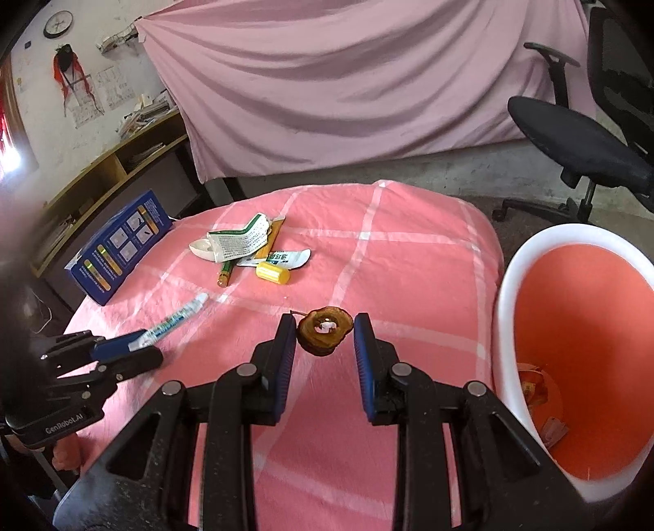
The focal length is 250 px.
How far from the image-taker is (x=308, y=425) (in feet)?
0.358

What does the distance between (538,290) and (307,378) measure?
23.8 centimetres

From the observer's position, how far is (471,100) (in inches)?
23.85

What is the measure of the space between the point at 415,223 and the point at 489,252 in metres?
0.077

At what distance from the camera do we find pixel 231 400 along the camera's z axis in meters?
0.061

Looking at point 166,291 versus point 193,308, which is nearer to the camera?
point 193,308

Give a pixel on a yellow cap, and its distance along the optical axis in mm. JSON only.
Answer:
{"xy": [273, 273], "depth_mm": 206}

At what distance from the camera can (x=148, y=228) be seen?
318mm

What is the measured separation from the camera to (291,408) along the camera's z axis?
0.387 ft

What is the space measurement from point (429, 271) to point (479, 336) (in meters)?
0.063

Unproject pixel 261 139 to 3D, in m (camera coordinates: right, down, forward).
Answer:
(-0.262, -0.518, 0.965)

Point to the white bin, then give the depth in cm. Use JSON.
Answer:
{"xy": [507, 311], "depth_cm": 14.5}

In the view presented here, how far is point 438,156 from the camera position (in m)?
0.889

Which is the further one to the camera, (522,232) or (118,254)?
(522,232)

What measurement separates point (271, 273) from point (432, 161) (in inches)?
37.87

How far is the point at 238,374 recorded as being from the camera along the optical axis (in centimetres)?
7.3

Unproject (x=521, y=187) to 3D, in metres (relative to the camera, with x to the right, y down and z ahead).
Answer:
(0.864, -0.318, 0.808)

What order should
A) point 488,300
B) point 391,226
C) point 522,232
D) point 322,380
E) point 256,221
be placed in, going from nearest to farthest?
point 322,380, point 488,300, point 391,226, point 256,221, point 522,232

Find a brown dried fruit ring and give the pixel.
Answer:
[324, 332]

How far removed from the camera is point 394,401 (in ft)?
0.216
